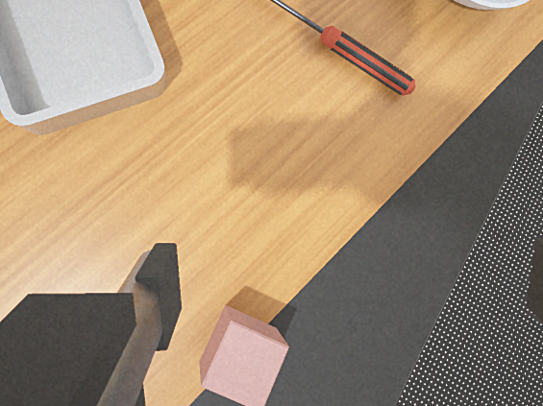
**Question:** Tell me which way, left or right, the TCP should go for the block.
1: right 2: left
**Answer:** 2

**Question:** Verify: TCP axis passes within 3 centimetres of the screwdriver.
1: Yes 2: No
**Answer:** 2

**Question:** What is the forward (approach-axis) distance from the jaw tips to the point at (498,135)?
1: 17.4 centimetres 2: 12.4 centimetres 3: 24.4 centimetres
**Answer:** 1

